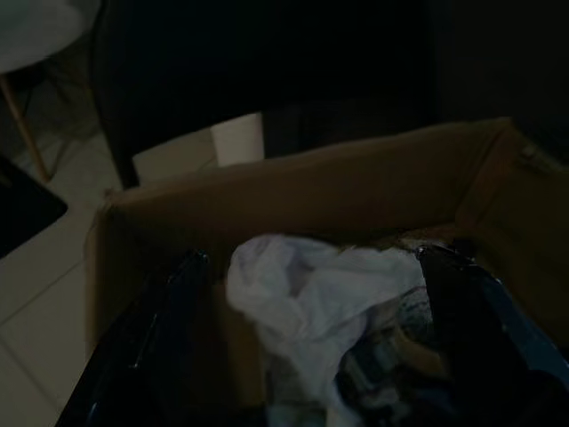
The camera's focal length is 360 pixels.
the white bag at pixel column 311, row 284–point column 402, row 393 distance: 12.8 cm
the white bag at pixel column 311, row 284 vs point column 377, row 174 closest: the white bag at pixel column 311, row 284
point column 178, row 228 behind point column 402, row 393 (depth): 5.5 cm
